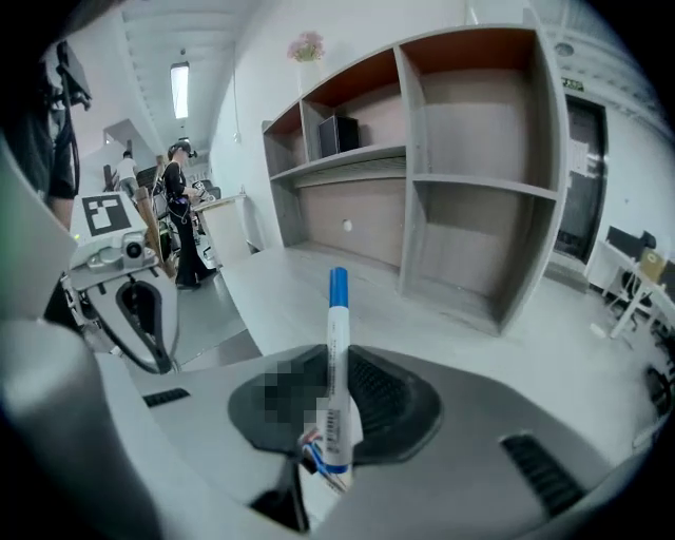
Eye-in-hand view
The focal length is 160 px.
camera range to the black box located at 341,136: 32.1 cm.
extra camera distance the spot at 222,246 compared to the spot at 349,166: 70.1 cm.
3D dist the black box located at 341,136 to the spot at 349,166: 9.0 cm.
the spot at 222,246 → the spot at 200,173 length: 323.8 cm.
